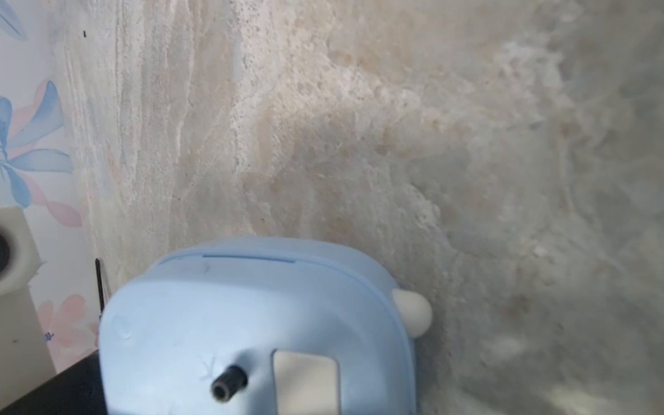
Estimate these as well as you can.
Q: I'd like the distance from the camera to point x=621, y=271. [centimetres]
A: 7.7 centimetres.
Q: Tell me the distance between the camera and point x=314, y=40. [centimetres]
A: 13.5 centimetres.
Q: Between point x=138, y=264 and point x=505, y=258, which is at greater depth?
A: Point x=138, y=264.
Q: Tell me the distance from the viewpoint to point x=75, y=102. [centimetres]
A: 41.6 centimetres.
Q: Find the real distance, not the image one, between point x=621, y=271 and point x=138, y=264. [centimetres]
A: 34.6 centimetres.
